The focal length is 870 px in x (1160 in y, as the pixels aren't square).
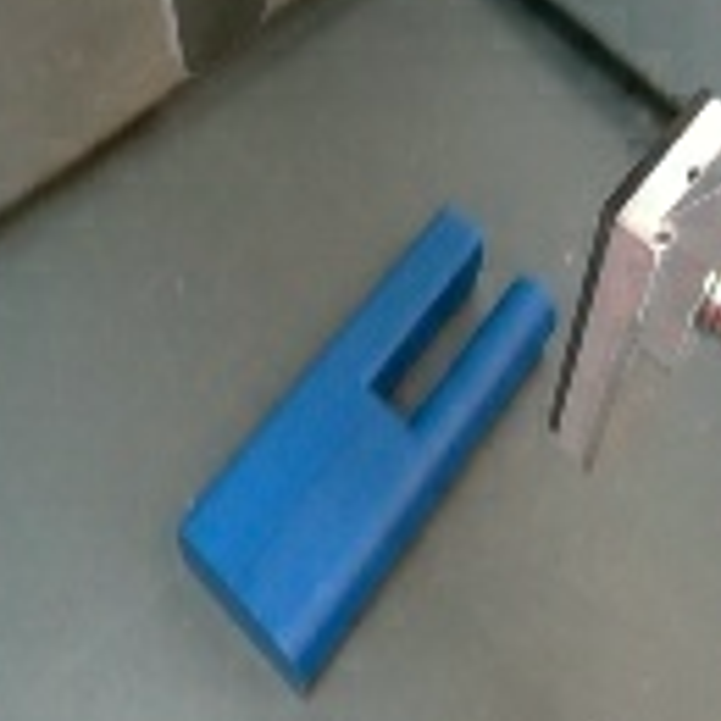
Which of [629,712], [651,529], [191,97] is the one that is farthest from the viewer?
[191,97]

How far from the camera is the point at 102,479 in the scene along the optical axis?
21.4 centimetres

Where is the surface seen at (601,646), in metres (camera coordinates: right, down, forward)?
(0.056, 0.050, 0.201)

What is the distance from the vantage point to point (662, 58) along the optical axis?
0.888 ft

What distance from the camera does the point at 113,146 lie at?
0.264m

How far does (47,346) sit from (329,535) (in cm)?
9.1

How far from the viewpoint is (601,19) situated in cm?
28.0

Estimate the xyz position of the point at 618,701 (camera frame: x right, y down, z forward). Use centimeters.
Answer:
(5.8, 5.8, 19.6)

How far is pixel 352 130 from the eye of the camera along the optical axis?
272 mm

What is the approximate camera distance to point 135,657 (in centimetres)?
19.5

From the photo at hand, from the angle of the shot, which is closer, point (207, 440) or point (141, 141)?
point (207, 440)

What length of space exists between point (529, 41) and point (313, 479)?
154 mm

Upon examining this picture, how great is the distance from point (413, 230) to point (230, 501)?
9.1 centimetres

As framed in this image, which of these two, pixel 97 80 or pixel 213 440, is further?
pixel 97 80

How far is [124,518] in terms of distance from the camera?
21.0cm

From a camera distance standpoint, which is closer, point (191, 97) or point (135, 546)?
point (135, 546)

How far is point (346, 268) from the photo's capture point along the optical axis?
0.247m

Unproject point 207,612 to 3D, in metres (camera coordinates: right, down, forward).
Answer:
(-0.035, 0.044, 0.200)

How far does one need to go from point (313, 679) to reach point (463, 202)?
11.8 centimetres

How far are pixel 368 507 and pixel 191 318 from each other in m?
0.071

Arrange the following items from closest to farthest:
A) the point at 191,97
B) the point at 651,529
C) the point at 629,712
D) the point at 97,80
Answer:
1. the point at 629,712
2. the point at 651,529
3. the point at 97,80
4. the point at 191,97

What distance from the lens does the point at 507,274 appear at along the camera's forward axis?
24.9cm

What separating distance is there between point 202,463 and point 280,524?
3.3cm
